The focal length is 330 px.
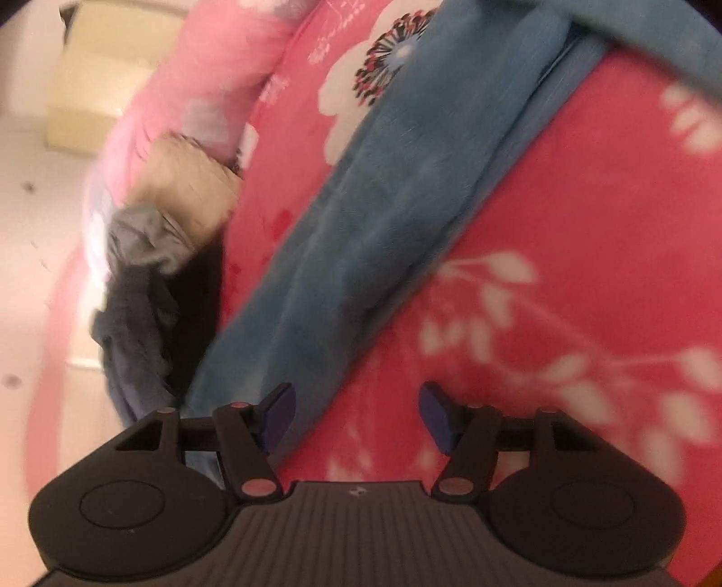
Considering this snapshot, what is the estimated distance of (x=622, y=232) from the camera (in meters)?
0.09

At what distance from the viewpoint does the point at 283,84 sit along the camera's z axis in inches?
18.91

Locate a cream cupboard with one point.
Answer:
[90, 86]

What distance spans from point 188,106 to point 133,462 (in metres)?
0.66

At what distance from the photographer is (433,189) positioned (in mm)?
165

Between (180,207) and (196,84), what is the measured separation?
23.9 cm

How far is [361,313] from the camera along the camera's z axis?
0.20 metres

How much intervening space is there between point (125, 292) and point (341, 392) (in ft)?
1.44

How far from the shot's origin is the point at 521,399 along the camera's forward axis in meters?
0.11

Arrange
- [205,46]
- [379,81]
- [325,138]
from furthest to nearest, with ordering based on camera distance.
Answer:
[205,46] → [325,138] → [379,81]

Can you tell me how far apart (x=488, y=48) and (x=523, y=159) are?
3.27 inches

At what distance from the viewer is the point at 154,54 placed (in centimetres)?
125.4

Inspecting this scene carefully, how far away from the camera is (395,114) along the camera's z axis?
199mm

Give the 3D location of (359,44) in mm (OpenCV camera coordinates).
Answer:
(2, -301, 297)

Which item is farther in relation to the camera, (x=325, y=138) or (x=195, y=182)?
(x=195, y=182)

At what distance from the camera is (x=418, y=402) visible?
0.466 feet

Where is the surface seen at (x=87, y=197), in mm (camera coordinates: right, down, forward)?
(-814, -335, 726)

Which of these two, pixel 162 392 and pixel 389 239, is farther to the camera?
pixel 162 392
